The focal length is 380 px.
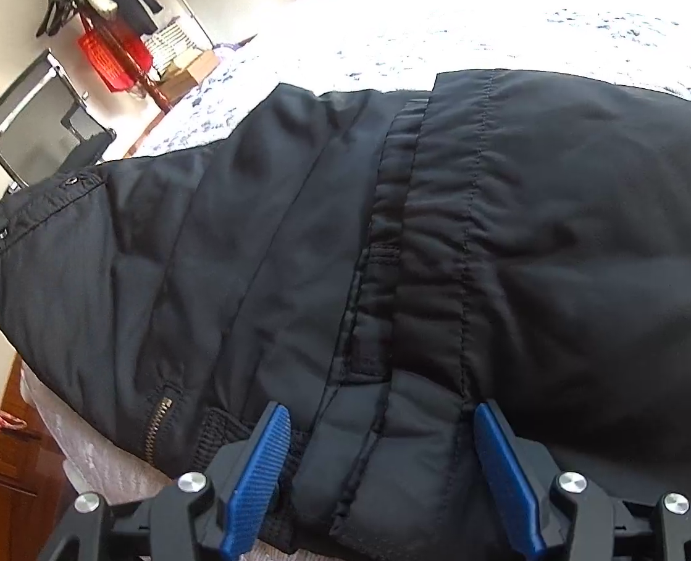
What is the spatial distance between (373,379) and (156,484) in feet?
0.504

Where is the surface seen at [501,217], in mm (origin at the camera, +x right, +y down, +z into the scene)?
(48, -20, 110)

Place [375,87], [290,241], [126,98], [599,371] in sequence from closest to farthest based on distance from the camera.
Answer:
[599,371] → [290,241] → [375,87] → [126,98]

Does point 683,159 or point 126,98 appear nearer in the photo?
point 683,159

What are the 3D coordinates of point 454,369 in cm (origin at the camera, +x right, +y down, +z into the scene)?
(3.2, 2.6, 10.5)

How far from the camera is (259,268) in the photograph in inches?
6.45

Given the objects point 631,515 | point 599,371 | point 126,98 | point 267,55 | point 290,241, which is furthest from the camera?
point 126,98

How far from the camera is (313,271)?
5.72 inches

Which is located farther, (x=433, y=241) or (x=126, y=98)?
(x=126, y=98)

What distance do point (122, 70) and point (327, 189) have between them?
2.104 m

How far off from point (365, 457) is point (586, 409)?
0.066m

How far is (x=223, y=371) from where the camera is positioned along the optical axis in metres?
0.147

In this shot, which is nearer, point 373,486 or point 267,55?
point 373,486

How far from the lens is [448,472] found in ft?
0.309

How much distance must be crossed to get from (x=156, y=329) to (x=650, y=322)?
20.5cm

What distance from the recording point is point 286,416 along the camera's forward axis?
0.361 ft

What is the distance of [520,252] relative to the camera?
4.12 inches

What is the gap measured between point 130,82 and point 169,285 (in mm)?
2074

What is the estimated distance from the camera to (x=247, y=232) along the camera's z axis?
0.177m

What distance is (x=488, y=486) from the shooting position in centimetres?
8.9

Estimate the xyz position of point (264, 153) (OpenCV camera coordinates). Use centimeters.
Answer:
(-4.4, -6.9, 19.4)

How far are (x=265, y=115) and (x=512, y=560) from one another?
236 millimetres

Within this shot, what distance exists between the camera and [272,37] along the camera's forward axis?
2.001ft
